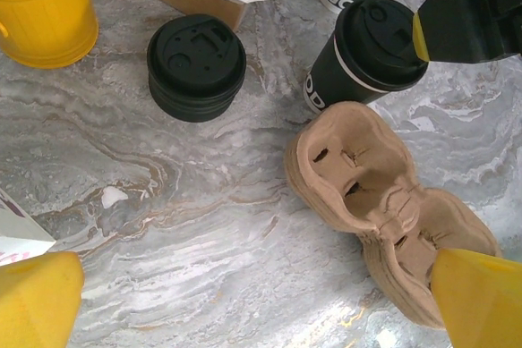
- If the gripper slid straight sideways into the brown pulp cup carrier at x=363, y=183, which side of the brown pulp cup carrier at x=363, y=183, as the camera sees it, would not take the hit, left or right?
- right
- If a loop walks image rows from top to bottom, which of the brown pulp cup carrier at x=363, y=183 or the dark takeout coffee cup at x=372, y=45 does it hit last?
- the brown pulp cup carrier
